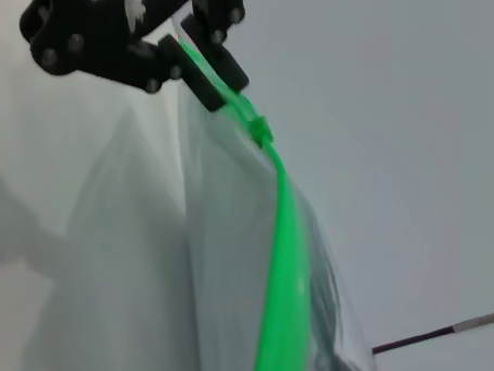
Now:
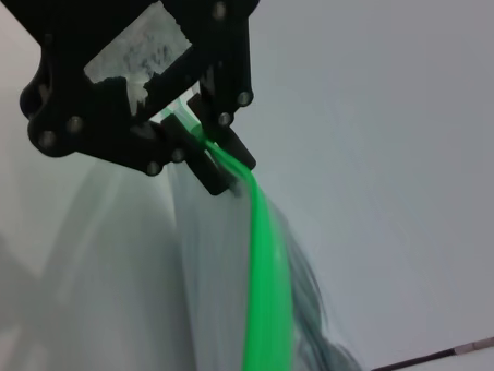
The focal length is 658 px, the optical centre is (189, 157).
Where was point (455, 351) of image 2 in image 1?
[454, 329]
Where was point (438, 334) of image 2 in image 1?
[439, 311]
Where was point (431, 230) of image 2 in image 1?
[431, 207]
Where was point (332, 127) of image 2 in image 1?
[330, 105]
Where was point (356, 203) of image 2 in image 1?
[355, 182]
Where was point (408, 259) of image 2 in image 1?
[408, 236]
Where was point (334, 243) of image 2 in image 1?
[333, 223]
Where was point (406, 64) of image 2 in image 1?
[405, 40]
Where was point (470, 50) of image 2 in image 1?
[470, 25]
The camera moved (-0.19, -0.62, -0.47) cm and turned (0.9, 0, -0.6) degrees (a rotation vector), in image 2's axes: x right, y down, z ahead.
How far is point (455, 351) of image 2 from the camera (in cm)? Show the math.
Same point in image 1: (454, 329)
Lens distortion: small
Without the rotation = (454, 329) rotated by (-0.9, 0, 0.6) degrees = (453, 343)
Disparity in y = 343 - 351 = -8 px, too small to triangulate
Depth by eye ~ 38.5 cm
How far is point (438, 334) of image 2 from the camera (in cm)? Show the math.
Same point in image 1: (439, 311)
Lens distortion: small
Without the rotation = (439, 311) rotated by (-0.9, 0, 0.6) degrees = (438, 325)
Disparity in y = 325 - 334 = -9 px, too small to triangulate
Depth by eye ~ 39.2 cm
